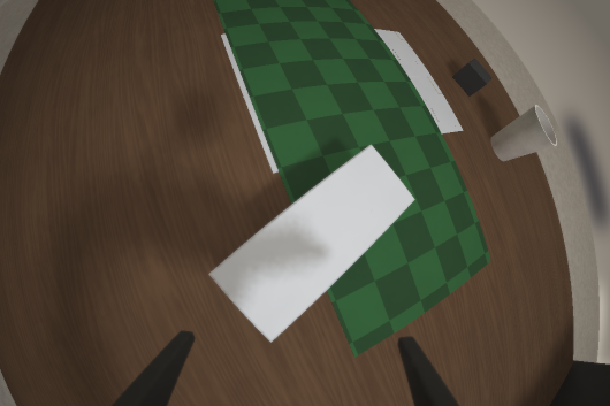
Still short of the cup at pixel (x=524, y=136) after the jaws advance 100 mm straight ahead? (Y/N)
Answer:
Y
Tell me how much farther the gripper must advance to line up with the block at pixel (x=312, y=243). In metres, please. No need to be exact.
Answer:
Close to 0.08 m.
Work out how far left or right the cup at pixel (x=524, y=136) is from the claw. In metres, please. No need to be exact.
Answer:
0.32 m to the right.
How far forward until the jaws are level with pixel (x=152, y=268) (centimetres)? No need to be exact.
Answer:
9 cm.
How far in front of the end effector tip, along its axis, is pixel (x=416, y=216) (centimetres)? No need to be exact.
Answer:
About 18 cm along the axis.
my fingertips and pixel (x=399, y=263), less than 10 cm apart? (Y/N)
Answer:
N
